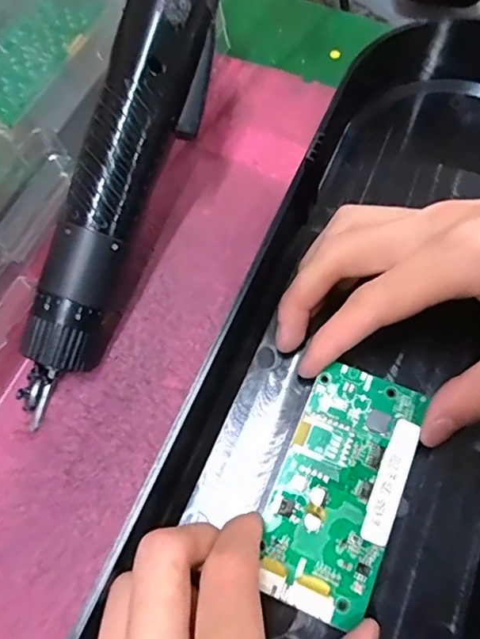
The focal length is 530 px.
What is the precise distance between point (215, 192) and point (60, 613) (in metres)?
0.209

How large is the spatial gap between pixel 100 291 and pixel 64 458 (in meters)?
0.076

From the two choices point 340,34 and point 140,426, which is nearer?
point 140,426

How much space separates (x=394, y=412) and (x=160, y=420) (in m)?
0.104

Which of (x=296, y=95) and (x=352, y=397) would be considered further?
(x=296, y=95)

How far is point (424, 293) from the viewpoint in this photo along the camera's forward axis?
201 mm

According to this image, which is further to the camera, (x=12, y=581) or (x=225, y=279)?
(x=225, y=279)

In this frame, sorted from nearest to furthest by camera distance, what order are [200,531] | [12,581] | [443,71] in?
[200,531] → [12,581] → [443,71]

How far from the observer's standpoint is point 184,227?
0.931ft

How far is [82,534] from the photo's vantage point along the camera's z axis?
8.76 inches

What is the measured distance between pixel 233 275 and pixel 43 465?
12.6 centimetres

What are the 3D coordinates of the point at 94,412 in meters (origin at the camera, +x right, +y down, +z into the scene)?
(-0.066, 0.043, 0.246)

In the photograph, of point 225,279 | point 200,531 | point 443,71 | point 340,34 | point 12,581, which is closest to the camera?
point 200,531

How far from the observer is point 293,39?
0.349m

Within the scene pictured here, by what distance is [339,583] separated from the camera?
0.197 metres

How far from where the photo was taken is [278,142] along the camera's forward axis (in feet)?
0.993

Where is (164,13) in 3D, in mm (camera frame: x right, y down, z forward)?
(-32, -129, 224)

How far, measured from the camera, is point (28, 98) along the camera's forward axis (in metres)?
0.264

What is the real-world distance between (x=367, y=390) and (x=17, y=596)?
163 mm

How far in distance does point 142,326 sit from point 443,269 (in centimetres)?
14.3

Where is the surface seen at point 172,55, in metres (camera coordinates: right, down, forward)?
(-0.029, -0.115, 0.231)

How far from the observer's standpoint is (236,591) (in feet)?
0.520

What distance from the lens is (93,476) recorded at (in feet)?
0.768
